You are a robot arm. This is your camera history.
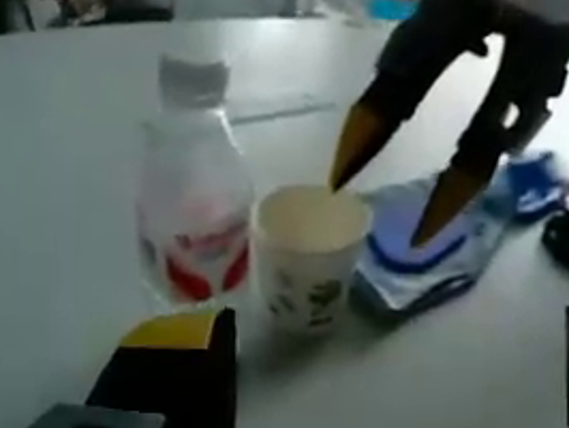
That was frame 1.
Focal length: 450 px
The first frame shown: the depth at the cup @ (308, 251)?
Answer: roughly 238mm
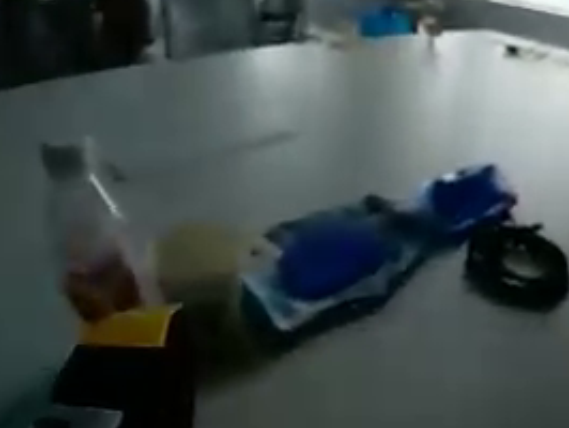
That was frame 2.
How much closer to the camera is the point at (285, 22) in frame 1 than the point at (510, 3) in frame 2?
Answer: 956mm
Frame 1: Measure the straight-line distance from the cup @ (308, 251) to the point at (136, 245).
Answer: roughly 173mm
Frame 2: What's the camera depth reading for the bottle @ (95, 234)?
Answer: roughly 258mm
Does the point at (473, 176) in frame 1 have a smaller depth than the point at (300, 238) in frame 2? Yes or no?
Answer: yes
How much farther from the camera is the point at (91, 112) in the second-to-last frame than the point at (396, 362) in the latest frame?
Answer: 213mm
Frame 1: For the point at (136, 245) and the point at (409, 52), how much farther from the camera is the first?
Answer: roughly 131mm
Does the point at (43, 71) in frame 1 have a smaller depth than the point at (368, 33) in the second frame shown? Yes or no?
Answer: yes
